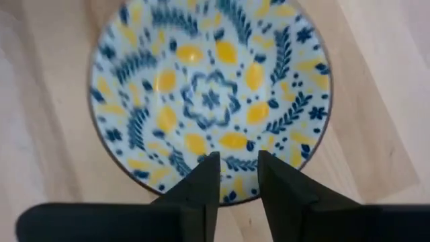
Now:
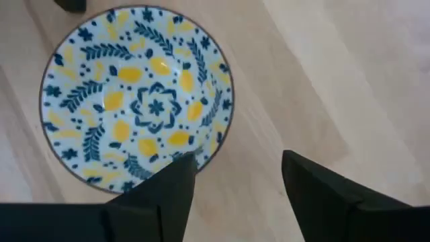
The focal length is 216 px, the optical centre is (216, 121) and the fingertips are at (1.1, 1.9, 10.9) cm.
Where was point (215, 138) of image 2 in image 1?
[298, 150]
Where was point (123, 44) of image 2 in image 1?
[196, 17]
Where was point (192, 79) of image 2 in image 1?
[262, 76]
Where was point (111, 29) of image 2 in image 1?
out of view
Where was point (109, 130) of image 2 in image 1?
[154, 115]
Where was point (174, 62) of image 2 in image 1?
[245, 52]
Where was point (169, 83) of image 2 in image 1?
[232, 74]
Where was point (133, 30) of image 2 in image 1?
[214, 3]
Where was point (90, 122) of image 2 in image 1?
[136, 101]
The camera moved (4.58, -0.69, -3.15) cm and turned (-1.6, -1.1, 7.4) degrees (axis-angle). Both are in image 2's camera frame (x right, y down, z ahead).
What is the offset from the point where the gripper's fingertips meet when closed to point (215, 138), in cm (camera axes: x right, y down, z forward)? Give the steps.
In image 1: (298, 150)
Lens distortion: small
With the camera's turn undone = (298, 150) rotated by (1.6, 1.1, -7.4) degrees = (305, 133)
Parallax in x = 305 - 215 = 90 px
Pixels from centre = 305 - 216 = 89 px
Depth = (focal length × move right - pixels from centre × move ahead) / parallax = (216 × 4.58 - 89 × (-3.15)) / 90 = (989.28 - (-280.35)) / 90 = 1269.63 / 90 = 14.1 cm
Right of the camera = (x - centre x) × depth / focal length = (215 - 216) × 14.1 / 216 = -0.1 cm
Down from the camera = (y - centre y) × depth / focal length = (138 - 121) × 14.1 / 216 = 1.1 cm
Offset = (right, down, depth) - fingertips = (-0.1, 1.1, 14.1) - (1.1, 1.9, 10.9) = (-1.2, -0.8, 3.2) cm
Is that point where the fingertips would close? no
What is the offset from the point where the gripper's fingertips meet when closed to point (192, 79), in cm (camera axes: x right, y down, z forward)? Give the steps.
In image 1: (262, 76)
Lens distortion: small
With the camera's turn undone = (262, 76) rotated by (1.6, 1.1, -7.4) degrees = (260, 64)
Parallax in x = 260 - 192 = 68 px
Pixels from centre = 260 - 216 = 44 px
Depth = (focal length × move right - pixels from centre × move ahead) / parallax = (216 × 4.58 - 44 × (-3.15)) / 68 = (989.28 - (-138.6)) / 68 = 1127.88 / 68 = 16.6 cm
Right of the camera = (x - centre x) × depth / focal length = (192 - 216) × 16.6 / 216 = -1.8 cm
Down from the camera = (y - centre y) × depth / focal length = (79 - 121) × 16.6 / 216 = -3.2 cm
Offset = (right, down, depth) - fingertips = (-1.8, -3.2, 16.6) - (1.1, 1.9, 10.9) = (-2.9, -5.1, 5.7) cm
Is that point where the fingertips would close? no
